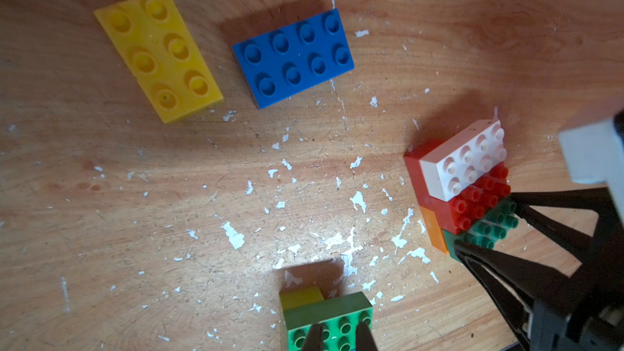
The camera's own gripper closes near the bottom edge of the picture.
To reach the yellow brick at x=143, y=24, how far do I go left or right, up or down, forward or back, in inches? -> Left 3.5in, up 4.1in, forward 2.7in.
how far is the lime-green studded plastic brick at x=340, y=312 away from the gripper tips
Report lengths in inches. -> 3.3in.
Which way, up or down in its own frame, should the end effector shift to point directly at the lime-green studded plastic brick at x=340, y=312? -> Down.
